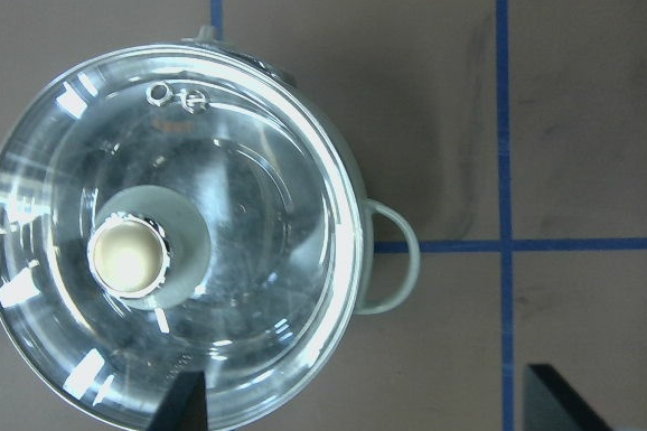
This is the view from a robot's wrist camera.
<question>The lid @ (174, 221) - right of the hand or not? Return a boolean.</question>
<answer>False</answer>
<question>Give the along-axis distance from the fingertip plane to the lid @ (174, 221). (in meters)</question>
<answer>Looks like 0.123 meters.</answer>
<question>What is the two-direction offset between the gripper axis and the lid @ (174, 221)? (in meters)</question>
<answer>You'd move 0.092 meters left and 0.029 meters up.</answer>
